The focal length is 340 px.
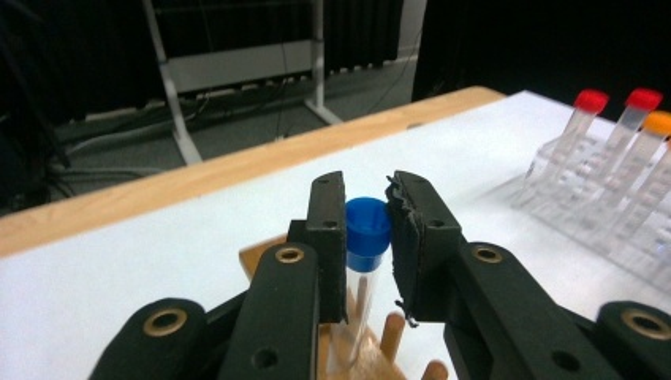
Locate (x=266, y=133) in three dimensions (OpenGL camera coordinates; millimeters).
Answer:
(-358, 295, -1787)

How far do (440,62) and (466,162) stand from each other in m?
1.147

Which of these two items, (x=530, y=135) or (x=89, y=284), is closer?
(x=89, y=284)

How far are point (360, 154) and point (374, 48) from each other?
91.71 inches

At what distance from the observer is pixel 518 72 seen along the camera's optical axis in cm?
108.9

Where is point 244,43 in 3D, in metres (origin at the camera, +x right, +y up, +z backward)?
(-0.508, 0.820, -1.911)

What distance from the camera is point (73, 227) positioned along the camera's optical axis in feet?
1.154

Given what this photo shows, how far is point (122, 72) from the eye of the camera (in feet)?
5.967

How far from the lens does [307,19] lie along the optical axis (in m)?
2.033

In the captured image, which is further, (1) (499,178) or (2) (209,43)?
(2) (209,43)

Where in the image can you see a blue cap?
[366, 228]

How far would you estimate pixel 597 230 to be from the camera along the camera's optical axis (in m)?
0.310

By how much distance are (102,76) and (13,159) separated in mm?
832

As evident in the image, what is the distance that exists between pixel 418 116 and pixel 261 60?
132.6cm

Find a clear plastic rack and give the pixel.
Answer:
[602,206]

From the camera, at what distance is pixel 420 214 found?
8.0cm

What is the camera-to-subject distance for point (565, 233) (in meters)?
0.333

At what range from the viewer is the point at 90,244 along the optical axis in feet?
1.013

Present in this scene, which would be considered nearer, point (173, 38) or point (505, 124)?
point (505, 124)
